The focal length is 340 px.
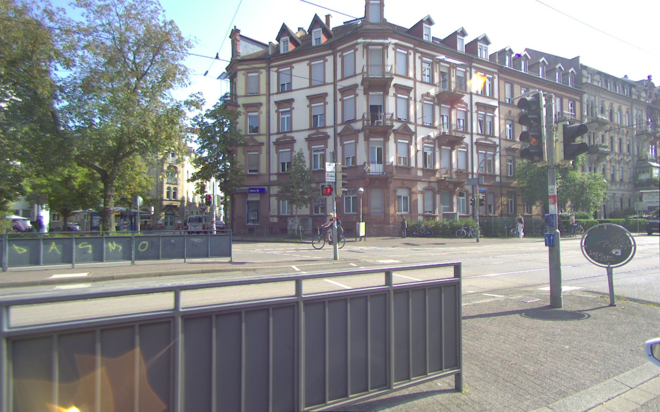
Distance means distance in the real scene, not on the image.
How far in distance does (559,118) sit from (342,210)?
23159mm

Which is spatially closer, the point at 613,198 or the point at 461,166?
the point at 461,166

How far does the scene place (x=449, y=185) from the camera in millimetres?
30262

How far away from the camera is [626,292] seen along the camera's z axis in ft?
20.2

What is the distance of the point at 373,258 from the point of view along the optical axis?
11681 mm

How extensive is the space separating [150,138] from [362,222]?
13.8 meters

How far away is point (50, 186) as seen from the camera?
31.4m

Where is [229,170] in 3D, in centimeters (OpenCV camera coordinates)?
(-847, -302, 2793)

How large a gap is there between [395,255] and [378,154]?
16.3m

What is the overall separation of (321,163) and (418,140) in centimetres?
954

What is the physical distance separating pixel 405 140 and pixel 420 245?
1311cm

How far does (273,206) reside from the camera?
31.1 meters

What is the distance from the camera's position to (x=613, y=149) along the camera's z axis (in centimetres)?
4419

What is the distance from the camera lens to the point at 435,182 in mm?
29452

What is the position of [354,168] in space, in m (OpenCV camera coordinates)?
(1.81, -3.12, 27.25)

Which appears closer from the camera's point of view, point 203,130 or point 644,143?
point 203,130

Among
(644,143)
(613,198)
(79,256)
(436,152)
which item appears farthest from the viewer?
(644,143)

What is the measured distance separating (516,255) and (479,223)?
16.1 metres

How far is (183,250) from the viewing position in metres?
10.6

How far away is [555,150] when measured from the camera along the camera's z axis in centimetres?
537

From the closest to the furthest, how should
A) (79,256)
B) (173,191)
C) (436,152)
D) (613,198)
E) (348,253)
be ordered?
1. (79,256)
2. (348,253)
3. (436,152)
4. (613,198)
5. (173,191)

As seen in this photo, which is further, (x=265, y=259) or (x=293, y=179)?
(x=293, y=179)

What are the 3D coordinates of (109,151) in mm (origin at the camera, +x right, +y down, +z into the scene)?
(-10770, -2645, 16338)
